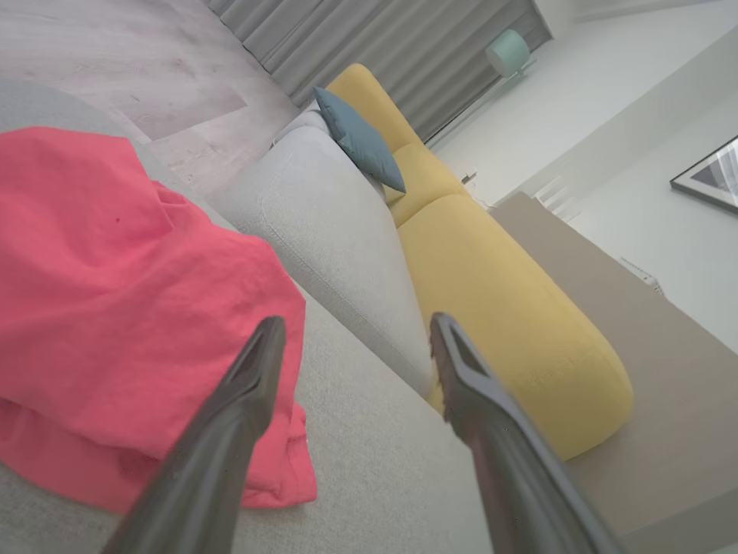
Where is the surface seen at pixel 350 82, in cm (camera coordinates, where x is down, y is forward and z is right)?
(-133.4, 261.8, -13.0)

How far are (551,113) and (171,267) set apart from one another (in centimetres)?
258.1

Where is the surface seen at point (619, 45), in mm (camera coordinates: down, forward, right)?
(-1393, 2294, 1510)

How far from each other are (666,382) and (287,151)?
3.590ft

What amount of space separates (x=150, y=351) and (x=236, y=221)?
1.620 feet

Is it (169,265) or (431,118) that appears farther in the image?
(431,118)

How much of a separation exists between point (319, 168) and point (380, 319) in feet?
1.648

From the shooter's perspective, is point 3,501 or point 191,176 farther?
point 191,176

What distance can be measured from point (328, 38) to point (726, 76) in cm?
270.9

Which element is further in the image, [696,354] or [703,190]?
[703,190]

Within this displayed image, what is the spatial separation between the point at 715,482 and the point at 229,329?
953 mm

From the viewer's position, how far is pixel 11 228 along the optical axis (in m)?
0.164

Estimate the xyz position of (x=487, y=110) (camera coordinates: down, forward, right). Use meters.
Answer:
(-1.333, 3.076, 0.949)

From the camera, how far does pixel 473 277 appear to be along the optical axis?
1.100 metres

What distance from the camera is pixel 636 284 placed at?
3.634 ft

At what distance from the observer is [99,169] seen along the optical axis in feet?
0.651

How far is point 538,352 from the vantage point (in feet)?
2.551

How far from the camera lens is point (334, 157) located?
4.194 feet

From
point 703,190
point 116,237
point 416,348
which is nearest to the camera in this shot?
point 116,237

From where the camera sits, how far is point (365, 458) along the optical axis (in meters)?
0.348

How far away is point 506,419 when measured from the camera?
7.1cm

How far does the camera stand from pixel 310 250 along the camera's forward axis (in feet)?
2.196

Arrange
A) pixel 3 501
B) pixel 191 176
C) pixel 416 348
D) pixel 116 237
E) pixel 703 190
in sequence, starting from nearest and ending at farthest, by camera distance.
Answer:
1. pixel 3 501
2. pixel 116 237
3. pixel 416 348
4. pixel 191 176
5. pixel 703 190
